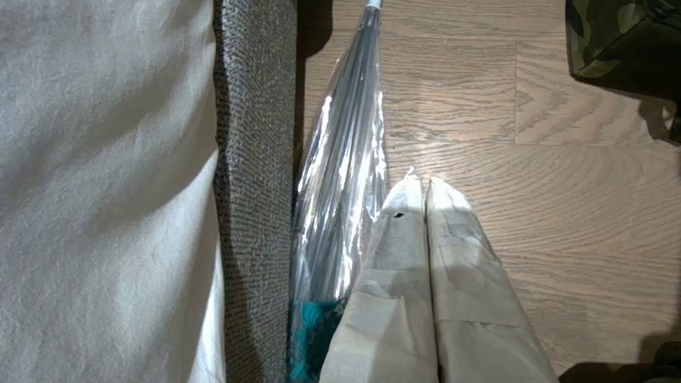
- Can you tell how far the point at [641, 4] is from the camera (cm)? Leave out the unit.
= 44.9
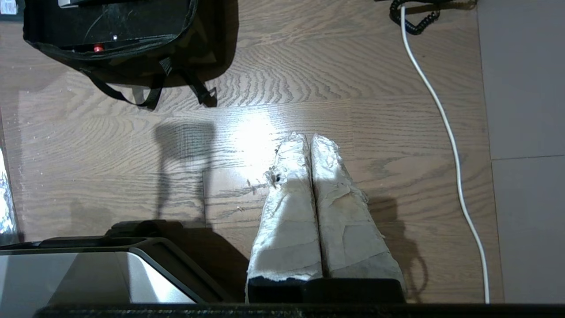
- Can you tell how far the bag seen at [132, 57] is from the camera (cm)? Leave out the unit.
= 49.0
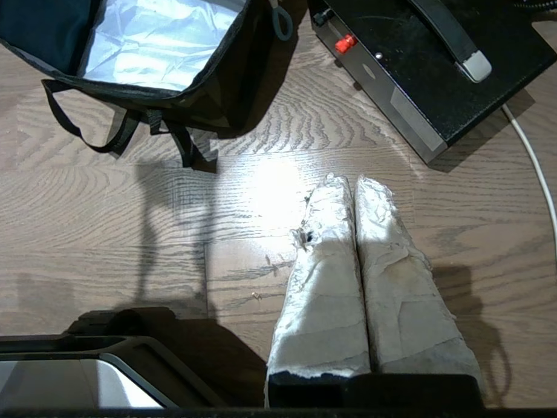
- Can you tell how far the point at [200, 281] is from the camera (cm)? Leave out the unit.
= 63.0
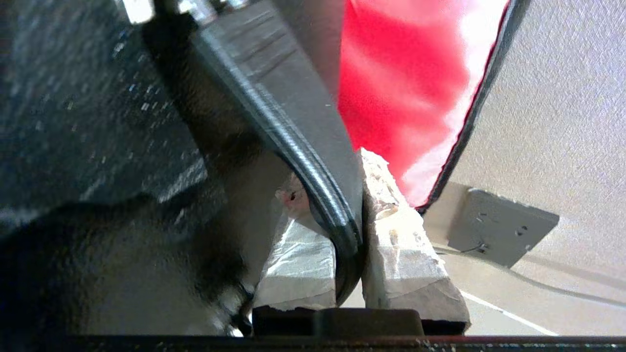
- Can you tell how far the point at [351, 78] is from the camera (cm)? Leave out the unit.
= 23.1
